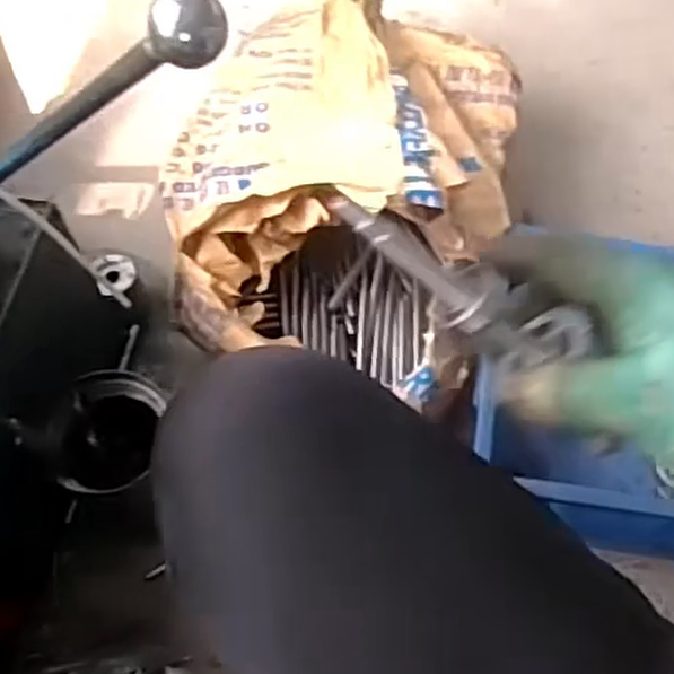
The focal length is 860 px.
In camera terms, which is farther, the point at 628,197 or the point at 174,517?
the point at 628,197

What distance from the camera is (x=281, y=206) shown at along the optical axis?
0.864 m

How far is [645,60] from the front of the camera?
46.96 inches

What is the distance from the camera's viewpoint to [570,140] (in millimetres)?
1146

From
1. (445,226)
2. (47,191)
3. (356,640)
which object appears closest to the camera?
(356,640)

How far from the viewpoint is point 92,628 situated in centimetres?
90.7

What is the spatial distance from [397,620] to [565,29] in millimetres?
1037

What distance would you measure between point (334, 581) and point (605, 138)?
2.971 feet

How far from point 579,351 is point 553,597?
15.3 cm

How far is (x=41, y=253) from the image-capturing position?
77.5 centimetres

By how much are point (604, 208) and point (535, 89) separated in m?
0.210

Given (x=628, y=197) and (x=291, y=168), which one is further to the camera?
(x=628, y=197)

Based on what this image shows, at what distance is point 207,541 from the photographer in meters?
0.435

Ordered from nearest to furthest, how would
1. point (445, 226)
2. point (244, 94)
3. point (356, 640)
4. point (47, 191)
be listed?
point (356, 640) < point (445, 226) < point (244, 94) < point (47, 191)

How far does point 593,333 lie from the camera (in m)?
0.366

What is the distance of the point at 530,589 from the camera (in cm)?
44.2

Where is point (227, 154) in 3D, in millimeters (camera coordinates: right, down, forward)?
(-113, -190, 915)

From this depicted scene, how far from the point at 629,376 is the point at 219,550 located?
220 mm

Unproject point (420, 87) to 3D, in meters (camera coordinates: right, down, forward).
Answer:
(0.093, -0.273, 0.955)

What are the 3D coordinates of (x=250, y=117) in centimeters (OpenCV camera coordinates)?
(-9.1, -23.0, 92.7)

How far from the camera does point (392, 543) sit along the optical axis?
424mm

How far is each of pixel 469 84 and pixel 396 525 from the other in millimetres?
713
